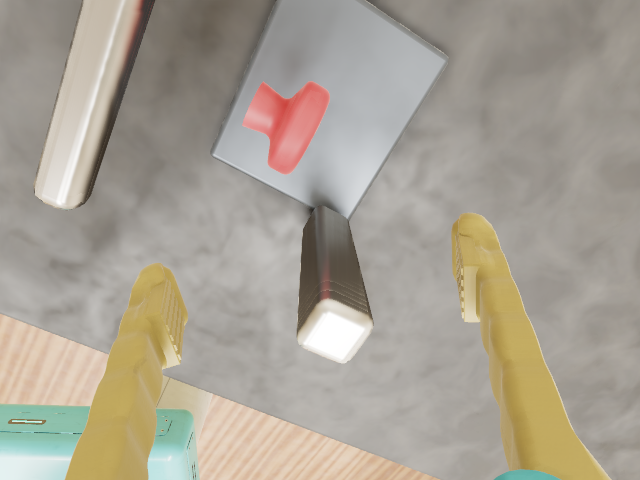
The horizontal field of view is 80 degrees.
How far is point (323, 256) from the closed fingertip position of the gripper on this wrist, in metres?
0.017

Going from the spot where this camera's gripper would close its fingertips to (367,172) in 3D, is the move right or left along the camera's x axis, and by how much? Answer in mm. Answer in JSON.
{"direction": "right", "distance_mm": 36}

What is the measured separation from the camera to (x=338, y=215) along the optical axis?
26.4 centimetres

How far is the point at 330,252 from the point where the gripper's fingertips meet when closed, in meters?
0.024

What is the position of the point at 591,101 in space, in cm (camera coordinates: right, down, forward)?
(18.5, -9.5, 25.8)

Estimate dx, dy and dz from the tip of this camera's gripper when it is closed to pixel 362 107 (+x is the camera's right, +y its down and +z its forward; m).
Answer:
(0.030, -0.099, 0.069)

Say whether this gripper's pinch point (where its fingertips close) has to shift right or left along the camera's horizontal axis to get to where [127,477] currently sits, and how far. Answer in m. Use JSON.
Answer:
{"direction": "left", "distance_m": 0.043}

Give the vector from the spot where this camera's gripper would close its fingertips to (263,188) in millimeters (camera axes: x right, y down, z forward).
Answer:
(-39, -51, 102)

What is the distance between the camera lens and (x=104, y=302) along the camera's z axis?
0.315 meters

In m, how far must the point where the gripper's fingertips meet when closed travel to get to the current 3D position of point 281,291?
0.144

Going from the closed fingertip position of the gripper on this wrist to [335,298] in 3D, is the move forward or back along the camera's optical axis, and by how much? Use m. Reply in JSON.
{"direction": "back", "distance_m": 0.019}

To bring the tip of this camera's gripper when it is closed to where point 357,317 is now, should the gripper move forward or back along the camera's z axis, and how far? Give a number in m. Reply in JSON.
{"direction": "back", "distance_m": 0.019}

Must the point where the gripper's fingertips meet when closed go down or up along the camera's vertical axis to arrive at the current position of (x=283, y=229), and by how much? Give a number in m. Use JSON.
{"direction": "up", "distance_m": 0.021}

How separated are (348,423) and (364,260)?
182mm

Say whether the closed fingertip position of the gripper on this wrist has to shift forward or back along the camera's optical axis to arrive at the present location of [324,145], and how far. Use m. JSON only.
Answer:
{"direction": "forward", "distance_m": 0.078}

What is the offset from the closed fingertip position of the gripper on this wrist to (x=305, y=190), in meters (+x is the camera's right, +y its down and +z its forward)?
(-0.007, -0.048, 0.091)

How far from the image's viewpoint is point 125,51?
0.158 metres

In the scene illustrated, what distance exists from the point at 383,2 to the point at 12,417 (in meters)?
0.658

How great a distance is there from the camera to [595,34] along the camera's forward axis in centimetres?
24.2

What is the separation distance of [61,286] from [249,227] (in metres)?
0.164
